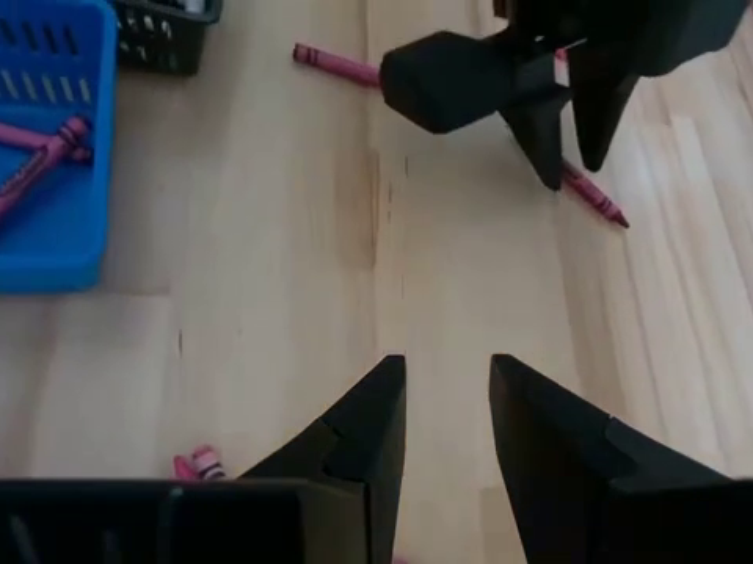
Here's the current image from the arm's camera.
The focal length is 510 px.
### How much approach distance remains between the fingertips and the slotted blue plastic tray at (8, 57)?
5.1 in.

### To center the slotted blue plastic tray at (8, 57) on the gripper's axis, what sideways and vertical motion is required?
Left 6.9 in; up 2.8 in.

